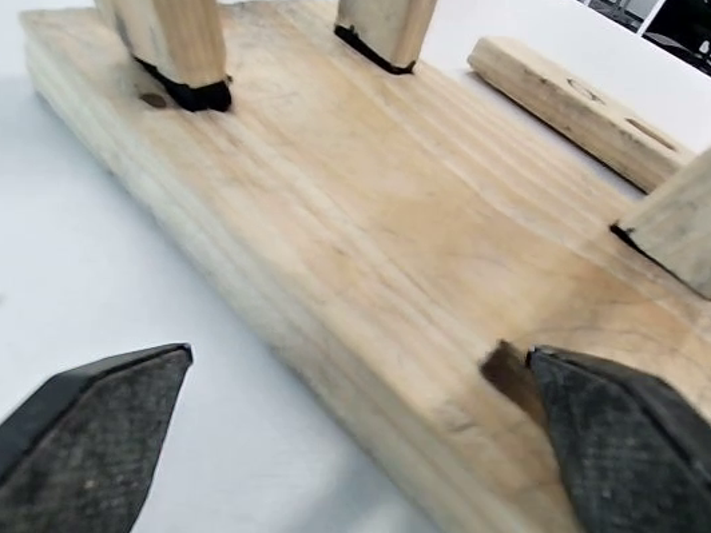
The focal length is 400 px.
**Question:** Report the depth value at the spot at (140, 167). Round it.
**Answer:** It's roughly 13 cm from the lens.

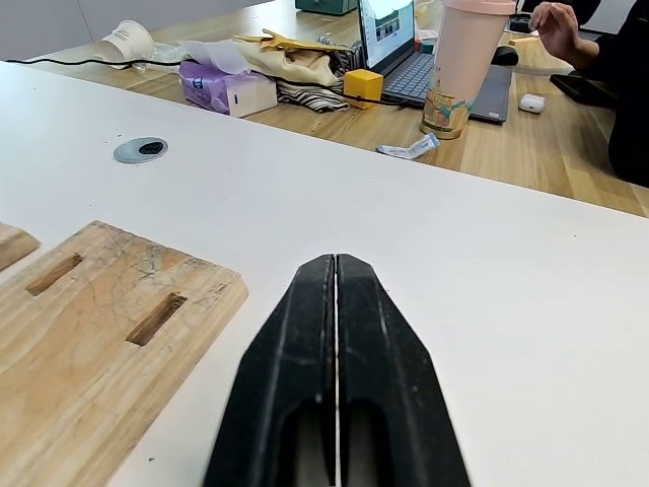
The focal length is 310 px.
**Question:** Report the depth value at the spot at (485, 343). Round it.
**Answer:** It's roughly 22 cm from the lens.

